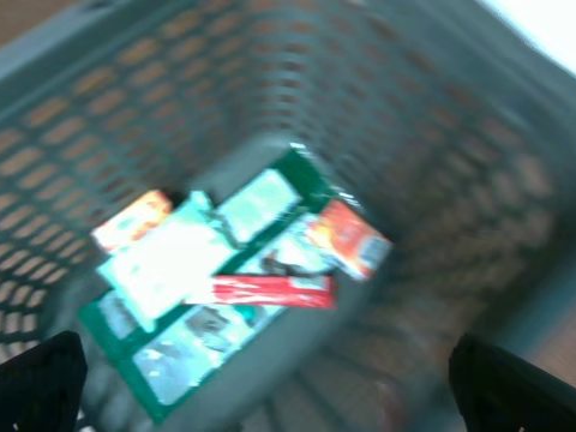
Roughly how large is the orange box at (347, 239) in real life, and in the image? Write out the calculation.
Actual span ≈ 8.2 cm
Endpoints: (319, 215), (378, 265)
Span in pixels = √((378 - 319)² + (265 - 215)²) = 77 px
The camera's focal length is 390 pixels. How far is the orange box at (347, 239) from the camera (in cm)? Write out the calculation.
Depth = focal length × actual span / span in pixels = 390 × 8.2 / 77 = 41.5 cm
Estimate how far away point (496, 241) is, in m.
0.259
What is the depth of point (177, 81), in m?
0.316
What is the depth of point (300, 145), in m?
0.469
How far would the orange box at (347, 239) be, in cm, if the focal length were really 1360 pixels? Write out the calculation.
Depth = focal length × actual span / span in pixels = 1360 × 8.2 / 77 = 144.8 cm
